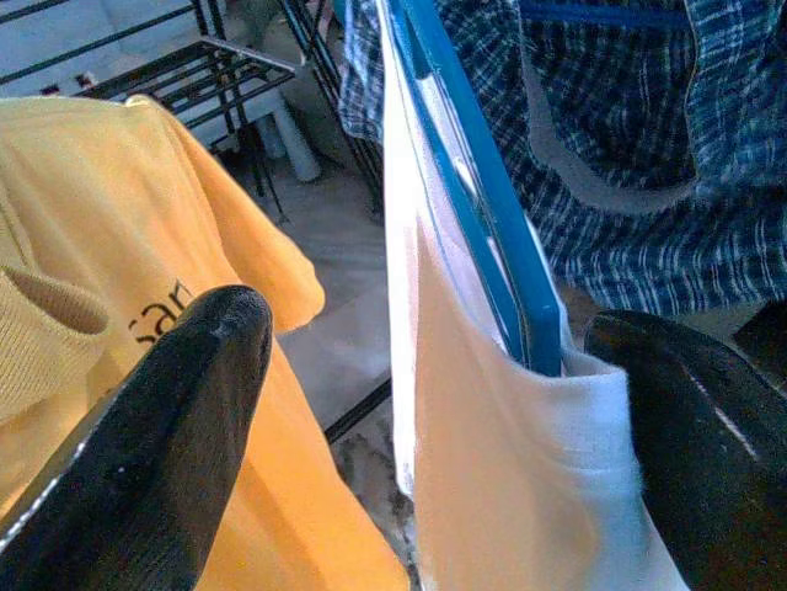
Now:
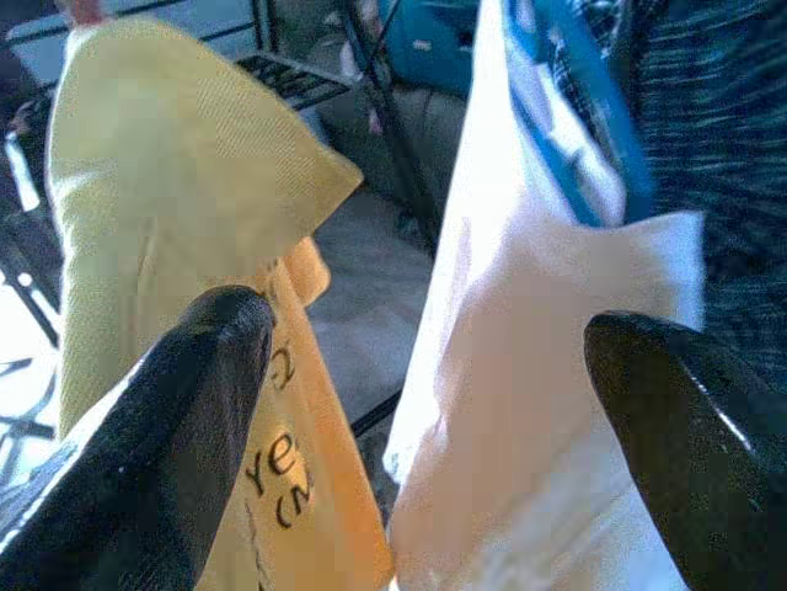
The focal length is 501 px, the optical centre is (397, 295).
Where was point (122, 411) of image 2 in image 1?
on the gripper
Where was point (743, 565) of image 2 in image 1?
on the gripper
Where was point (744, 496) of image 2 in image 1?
on the gripper
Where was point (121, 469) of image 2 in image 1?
on the gripper
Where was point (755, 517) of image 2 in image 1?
on the gripper
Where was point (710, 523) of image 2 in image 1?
on the gripper
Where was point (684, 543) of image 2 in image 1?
on the gripper
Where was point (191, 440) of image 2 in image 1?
on the gripper
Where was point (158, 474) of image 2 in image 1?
on the gripper
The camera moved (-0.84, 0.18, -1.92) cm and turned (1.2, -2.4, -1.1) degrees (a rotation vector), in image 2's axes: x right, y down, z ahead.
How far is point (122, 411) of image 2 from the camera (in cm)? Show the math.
Match in image 1: it moves with the camera, so can't triangulate
Depth: about 6.1 cm
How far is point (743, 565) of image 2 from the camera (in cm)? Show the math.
Match in image 1: it moves with the camera, so can't triangulate
Depth: about 6.3 cm
